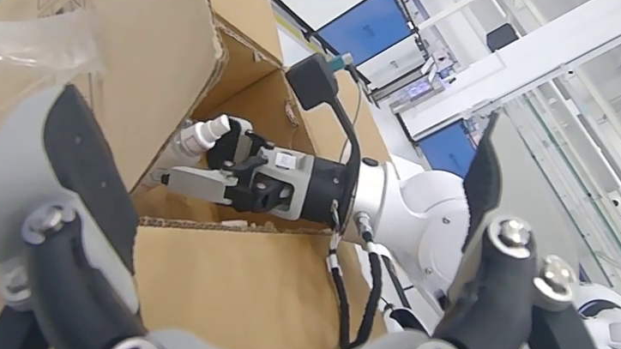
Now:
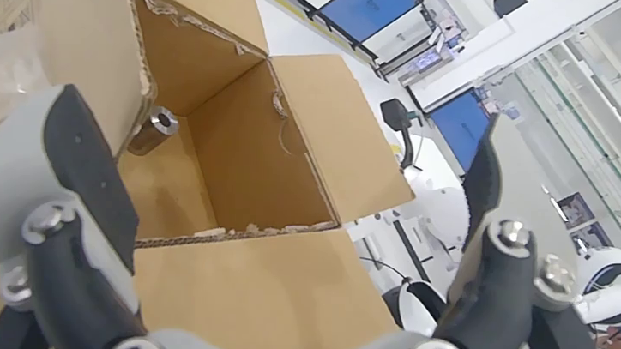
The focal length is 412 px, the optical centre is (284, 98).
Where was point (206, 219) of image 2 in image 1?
[211, 218]
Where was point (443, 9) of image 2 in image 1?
[437, 40]
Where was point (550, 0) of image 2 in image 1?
[540, 38]
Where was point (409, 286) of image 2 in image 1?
[392, 313]
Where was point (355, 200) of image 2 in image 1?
hidden
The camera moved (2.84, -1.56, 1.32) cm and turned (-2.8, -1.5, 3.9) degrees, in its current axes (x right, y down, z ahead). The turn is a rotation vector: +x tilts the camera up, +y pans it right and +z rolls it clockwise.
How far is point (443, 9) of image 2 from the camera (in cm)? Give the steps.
Same point in image 1: (437, 40)
Lens distortion: small
Corrected for the turn = (437, 40) rotated by (2.8, 1.5, -3.9) degrees = (446, 8)
Shift in x = 446 - 443 = 3 px, too small to triangulate
Depth: about 628.6 cm
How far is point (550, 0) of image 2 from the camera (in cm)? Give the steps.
Same point in image 1: (540, 38)
Lens distortion: small
Corrected for the turn = (540, 38) rotated by (2.8, 1.5, -3.9) degrees = (552, -2)
Shift in x = 552 - 550 = 2 px, too small to triangulate
Depth: about 488.7 cm
